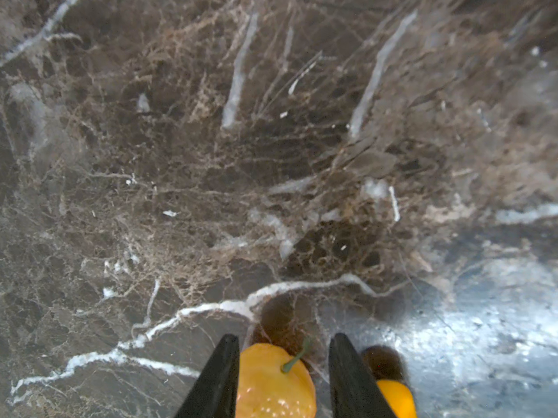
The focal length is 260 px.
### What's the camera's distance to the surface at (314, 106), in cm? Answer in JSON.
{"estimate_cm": 9.9}

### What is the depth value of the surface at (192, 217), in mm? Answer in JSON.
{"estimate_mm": 128}

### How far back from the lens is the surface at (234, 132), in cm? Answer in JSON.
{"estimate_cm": 11.2}

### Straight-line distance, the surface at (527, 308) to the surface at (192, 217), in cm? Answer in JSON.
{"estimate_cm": 13.7}

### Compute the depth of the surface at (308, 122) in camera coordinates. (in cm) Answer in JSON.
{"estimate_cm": 10.1}

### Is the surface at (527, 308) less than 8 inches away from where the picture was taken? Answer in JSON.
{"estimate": true}

